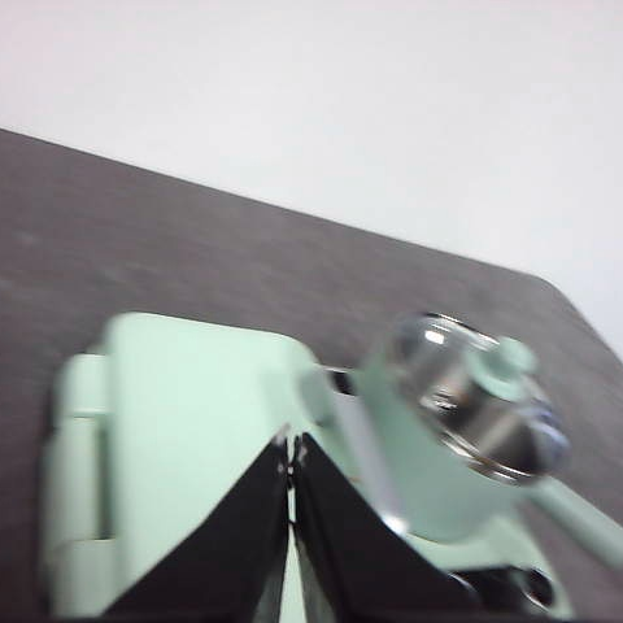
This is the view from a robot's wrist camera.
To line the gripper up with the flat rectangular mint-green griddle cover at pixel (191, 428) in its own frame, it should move 6 cm left and 12 cm down.
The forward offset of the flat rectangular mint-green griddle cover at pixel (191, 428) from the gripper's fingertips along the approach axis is 21 cm.
